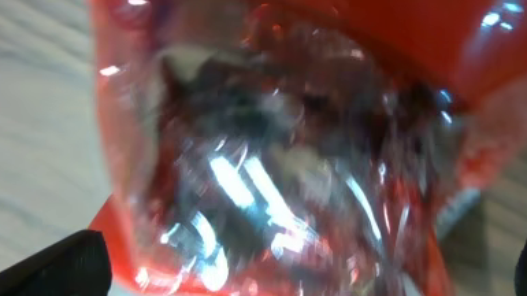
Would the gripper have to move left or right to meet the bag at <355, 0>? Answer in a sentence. For alignment with the bag at <355, 0>, the direction of travel is right.
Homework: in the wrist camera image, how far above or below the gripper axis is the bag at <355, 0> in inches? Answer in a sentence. The gripper's vertical error to the bag at <355, 0>, expressed in its own frame, is 1.9 inches up.
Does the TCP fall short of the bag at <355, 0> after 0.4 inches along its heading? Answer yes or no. yes
